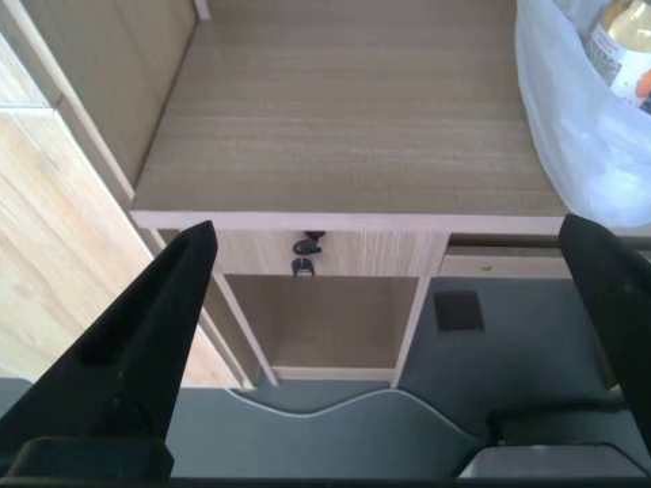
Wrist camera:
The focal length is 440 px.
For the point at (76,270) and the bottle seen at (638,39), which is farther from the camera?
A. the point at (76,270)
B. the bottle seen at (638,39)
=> A
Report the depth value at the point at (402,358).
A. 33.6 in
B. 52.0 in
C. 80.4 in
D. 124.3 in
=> A
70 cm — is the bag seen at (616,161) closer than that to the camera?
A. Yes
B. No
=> A
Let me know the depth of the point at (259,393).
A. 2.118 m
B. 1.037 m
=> B
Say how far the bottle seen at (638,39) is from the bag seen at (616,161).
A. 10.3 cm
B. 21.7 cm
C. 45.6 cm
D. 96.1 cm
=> A
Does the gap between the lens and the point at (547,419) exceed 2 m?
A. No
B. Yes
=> A
